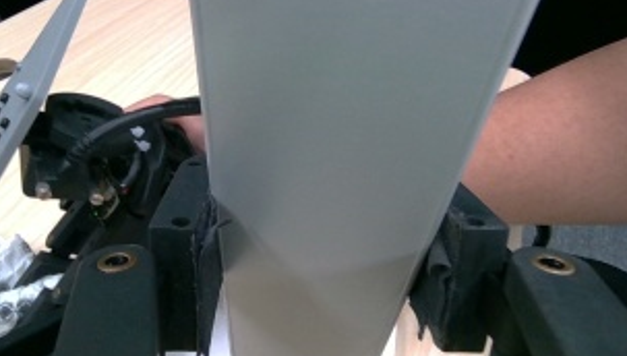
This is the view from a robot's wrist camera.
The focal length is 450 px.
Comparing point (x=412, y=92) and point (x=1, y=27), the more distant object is point (x=1, y=27).
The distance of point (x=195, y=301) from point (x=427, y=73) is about 2 inches.
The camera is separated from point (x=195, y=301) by 3 inches.
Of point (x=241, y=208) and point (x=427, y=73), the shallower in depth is point (x=427, y=73).
